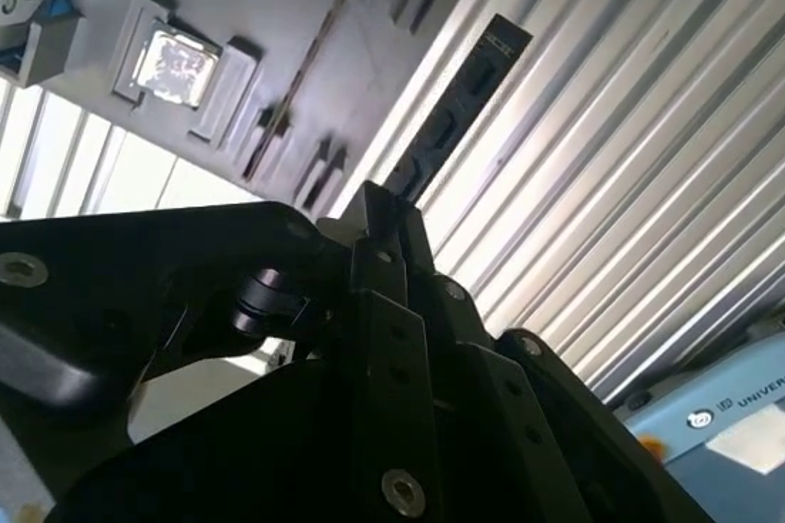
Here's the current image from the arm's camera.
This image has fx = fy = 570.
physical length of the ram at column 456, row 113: 2.0 inches
